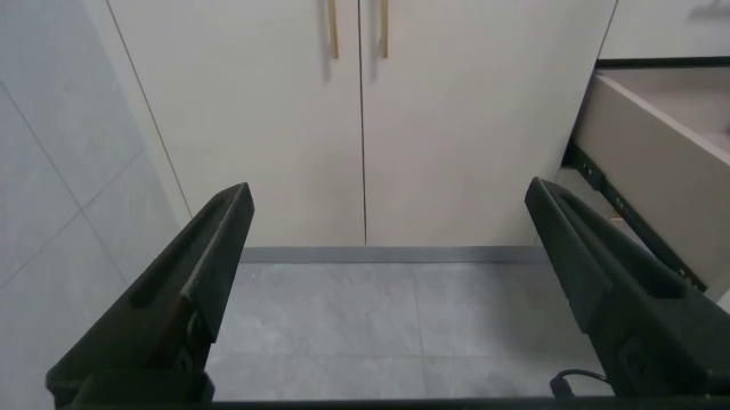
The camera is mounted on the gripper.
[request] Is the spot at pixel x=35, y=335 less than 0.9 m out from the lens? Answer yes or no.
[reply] yes
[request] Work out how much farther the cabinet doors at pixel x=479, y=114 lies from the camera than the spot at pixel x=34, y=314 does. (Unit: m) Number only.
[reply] 0.193
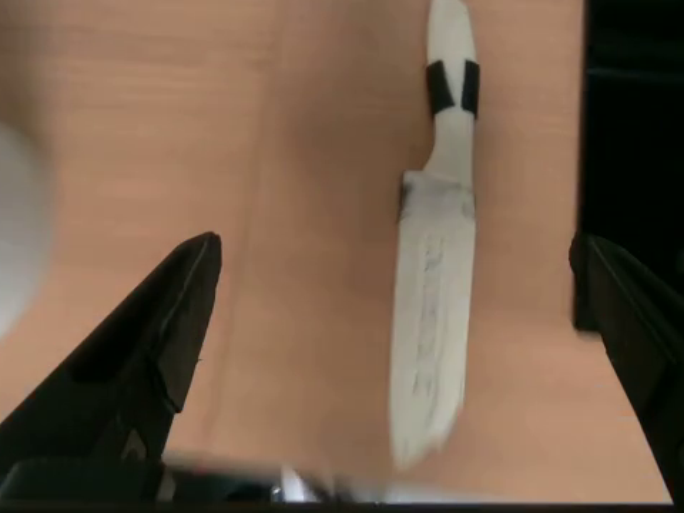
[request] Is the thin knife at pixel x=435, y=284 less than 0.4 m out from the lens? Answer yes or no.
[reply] yes
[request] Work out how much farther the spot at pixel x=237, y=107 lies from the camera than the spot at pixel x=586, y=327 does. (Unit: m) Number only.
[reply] 0.044
